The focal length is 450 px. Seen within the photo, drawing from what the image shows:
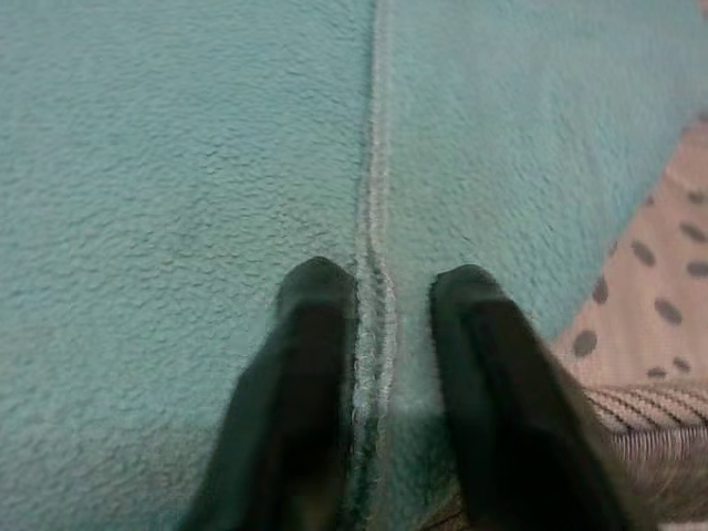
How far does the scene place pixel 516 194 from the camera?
11.7 centimetres

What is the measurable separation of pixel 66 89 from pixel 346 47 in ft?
0.245

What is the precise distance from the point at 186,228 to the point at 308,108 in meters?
0.045

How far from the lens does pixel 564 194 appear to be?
0.394 feet

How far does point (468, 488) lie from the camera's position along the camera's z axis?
0.069 m

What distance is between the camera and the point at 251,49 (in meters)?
0.125

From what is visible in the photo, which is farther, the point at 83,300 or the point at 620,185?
the point at 620,185

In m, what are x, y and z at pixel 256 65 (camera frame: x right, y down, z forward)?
(-0.027, -0.053, 0.123)

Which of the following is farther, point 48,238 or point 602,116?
point 602,116

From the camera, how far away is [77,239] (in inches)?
3.80

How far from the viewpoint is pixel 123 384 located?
8.5cm

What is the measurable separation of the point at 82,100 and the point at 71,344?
0.211ft

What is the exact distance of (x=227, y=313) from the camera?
9.3cm

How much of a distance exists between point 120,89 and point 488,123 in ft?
0.324

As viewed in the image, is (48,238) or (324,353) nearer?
(324,353)

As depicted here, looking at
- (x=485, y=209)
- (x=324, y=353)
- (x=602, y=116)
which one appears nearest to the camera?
(x=324, y=353)

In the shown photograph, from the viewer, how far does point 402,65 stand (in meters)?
0.128

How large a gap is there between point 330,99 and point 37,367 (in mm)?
90

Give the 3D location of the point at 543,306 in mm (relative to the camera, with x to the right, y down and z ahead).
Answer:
(45, 11, 106)

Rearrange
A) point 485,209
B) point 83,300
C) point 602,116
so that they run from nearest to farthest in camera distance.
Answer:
point 83,300
point 485,209
point 602,116

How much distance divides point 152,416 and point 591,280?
10.5cm

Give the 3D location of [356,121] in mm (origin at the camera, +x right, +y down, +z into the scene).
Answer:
(0, -36, 117)

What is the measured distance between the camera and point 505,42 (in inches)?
5.60
